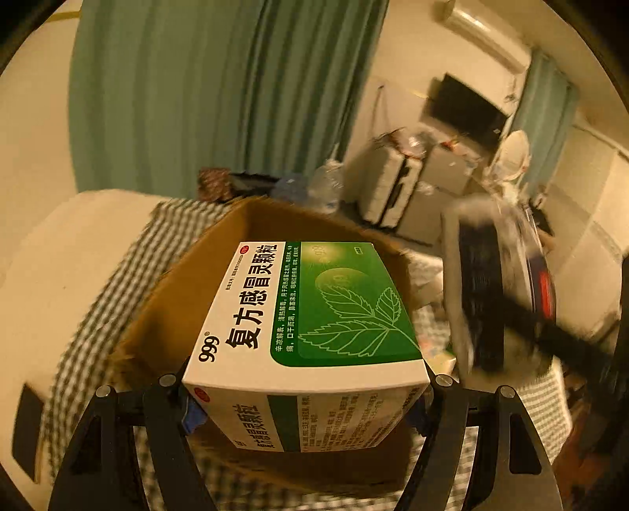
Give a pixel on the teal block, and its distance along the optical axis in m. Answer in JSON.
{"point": null, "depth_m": null}
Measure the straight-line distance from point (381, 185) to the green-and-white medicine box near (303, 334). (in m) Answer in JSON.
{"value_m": 1.647}
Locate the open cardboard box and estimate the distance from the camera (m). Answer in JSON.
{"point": [189, 283], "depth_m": 0.222}
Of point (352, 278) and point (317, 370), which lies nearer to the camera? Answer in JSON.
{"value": "point (317, 370)"}
